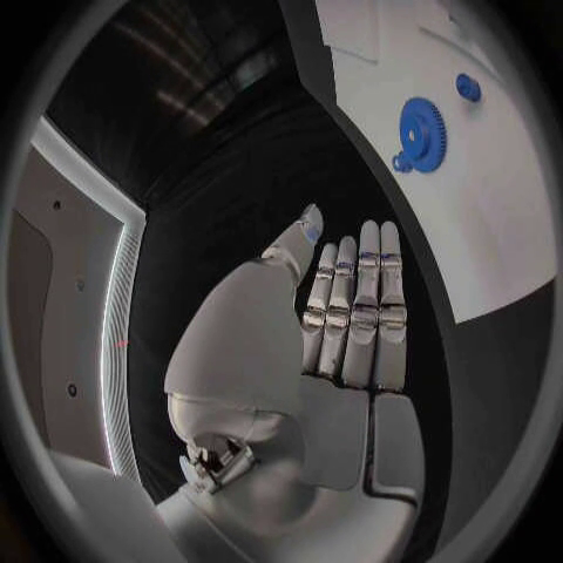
Q: Give me the direct distance from point (215, 165) to point (248, 241). (in cm) Roughly is fine. Reply in plain English.
A: About 72 cm apart.
Q: How far is point (248, 241) from where the picture was taken in cm? Roughly is fine. Reply in plain English.
A: 81 cm.
Q: Tell me the distance from the camera to point (165, 324). (in cm) Roughly is fine. Reply in plain English.
A: I'd estimate 88 cm.
